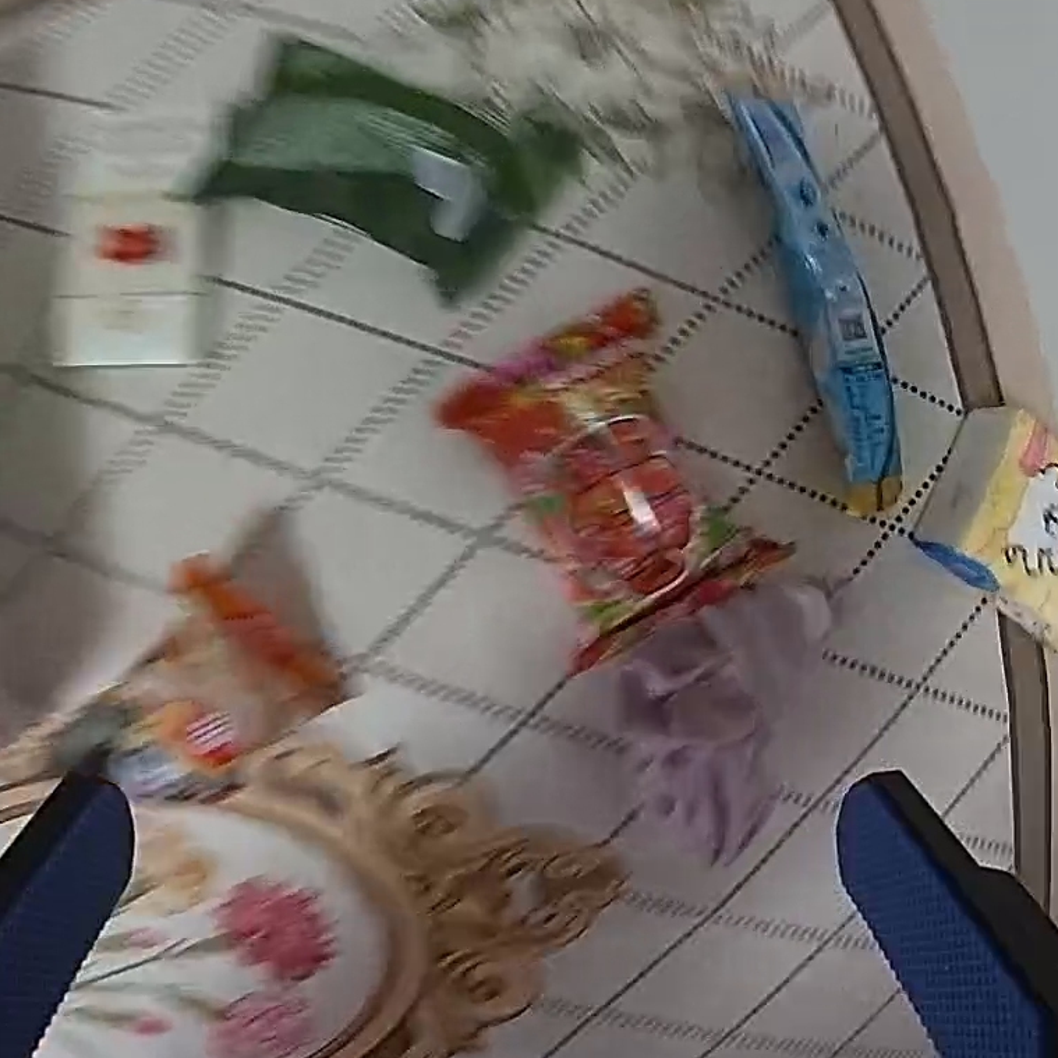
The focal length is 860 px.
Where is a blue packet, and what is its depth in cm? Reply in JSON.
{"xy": [827, 296], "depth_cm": 28.1}
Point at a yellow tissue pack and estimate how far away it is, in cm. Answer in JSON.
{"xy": [1035, 534], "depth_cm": 26.6}
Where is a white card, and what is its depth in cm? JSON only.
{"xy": [128, 273], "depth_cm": 28.1}
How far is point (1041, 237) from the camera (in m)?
0.308
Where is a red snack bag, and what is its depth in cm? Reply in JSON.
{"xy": [608, 477], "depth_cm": 27.1}
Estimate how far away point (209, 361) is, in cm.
28.7
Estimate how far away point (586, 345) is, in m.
0.275
